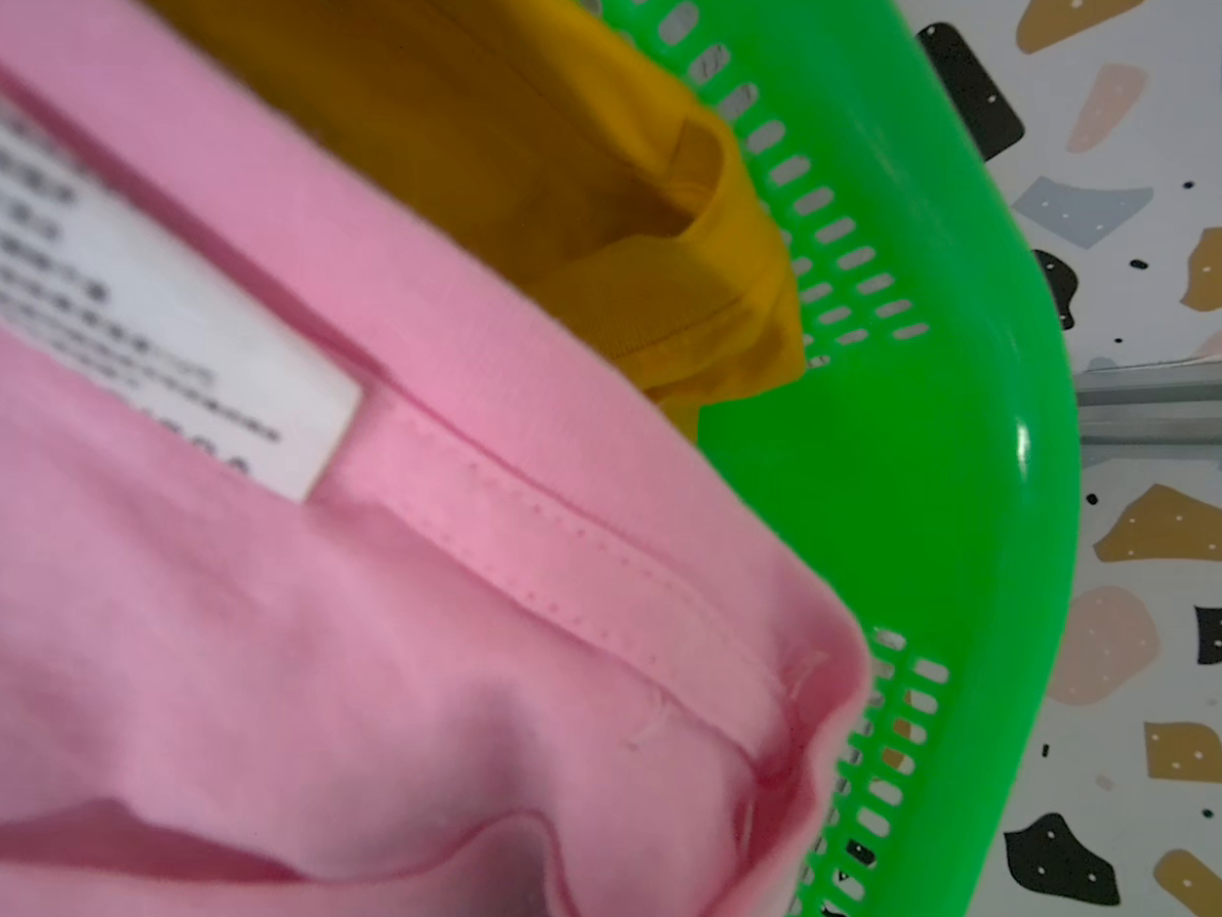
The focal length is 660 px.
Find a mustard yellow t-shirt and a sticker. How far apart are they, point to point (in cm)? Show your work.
Mustard yellow t-shirt: at (451, 79), depth ~ 11.1 cm
Sticker: at (2, 218), depth ~ 5.2 cm
Offset in the image plane ~ 5.4 cm
Depth offset = 11.1 - 5.2 = 5.9 cm
Total distance = sqrt(offset in the image plane**2 + depth offset**2) = sqrt(5.4**2 + 5.9**2) = 8.0 cm
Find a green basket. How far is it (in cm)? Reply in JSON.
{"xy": [907, 462], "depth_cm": 16.2}
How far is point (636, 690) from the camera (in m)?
0.084
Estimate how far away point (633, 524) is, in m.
0.080
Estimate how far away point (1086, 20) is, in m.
0.210
